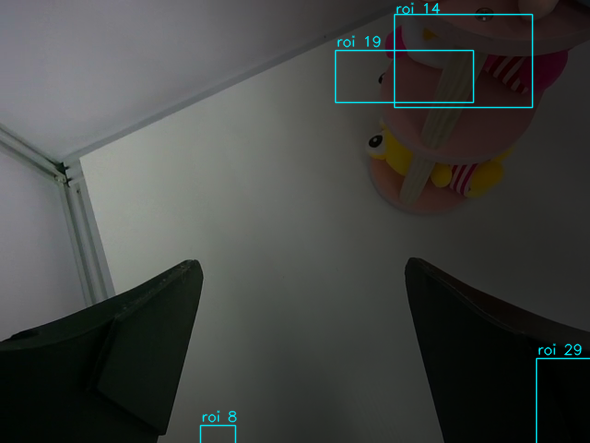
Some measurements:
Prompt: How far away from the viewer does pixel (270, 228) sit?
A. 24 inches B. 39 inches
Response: A

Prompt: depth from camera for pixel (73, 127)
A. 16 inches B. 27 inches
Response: B

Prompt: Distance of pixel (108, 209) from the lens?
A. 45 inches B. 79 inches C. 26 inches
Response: C

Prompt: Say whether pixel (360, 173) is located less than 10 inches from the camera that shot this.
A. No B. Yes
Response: A

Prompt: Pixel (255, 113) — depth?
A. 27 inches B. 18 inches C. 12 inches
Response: A

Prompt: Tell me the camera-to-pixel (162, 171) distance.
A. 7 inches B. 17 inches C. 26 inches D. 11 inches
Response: C

